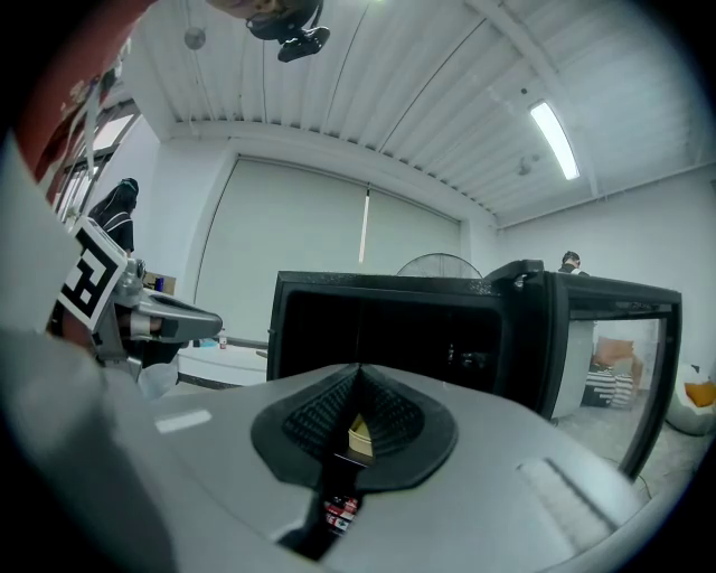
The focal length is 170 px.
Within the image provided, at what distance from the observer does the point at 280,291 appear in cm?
28.9

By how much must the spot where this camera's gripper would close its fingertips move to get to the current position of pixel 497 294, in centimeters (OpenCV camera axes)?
(16.3, -3.9, 5.5)

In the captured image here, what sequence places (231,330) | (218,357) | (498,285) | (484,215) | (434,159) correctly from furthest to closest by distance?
(484,215), (434,159), (231,330), (218,357), (498,285)

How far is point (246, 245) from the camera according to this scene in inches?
61.90

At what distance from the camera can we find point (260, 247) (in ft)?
5.314

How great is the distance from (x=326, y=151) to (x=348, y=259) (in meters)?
1.292

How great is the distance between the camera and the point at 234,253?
60.07 inches

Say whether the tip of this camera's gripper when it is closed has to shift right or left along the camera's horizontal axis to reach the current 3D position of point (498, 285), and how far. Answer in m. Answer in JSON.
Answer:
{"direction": "right", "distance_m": 0.165}

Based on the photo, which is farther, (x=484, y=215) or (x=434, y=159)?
(x=484, y=215)

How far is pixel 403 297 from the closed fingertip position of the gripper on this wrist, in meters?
0.123

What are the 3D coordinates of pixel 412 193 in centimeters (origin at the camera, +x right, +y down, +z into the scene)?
(73.4, -125.9, 216.7)

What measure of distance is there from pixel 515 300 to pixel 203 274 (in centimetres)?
221.4

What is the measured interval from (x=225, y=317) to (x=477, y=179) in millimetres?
3629

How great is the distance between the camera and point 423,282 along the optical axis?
201 millimetres

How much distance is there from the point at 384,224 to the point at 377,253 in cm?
41.3

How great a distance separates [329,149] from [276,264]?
1.445 metres

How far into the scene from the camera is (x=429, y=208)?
239.9 centimetres

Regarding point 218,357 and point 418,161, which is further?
point 418,161

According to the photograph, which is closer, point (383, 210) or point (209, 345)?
point (209, 345)

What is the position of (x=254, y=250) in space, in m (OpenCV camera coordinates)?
(-1.115, -0.340, 1.599)

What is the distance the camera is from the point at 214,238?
145.3 cm

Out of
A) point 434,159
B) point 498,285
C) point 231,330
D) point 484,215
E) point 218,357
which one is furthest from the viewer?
point 484,215

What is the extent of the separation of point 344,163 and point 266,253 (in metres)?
1.390

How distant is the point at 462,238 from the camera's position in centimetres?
254.7

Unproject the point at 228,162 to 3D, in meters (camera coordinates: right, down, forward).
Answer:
(-1.531, -1.394, 1.423)

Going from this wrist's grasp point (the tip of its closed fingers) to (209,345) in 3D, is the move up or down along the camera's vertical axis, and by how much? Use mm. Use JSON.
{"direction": "down", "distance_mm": 557}

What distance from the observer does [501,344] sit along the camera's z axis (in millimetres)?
150
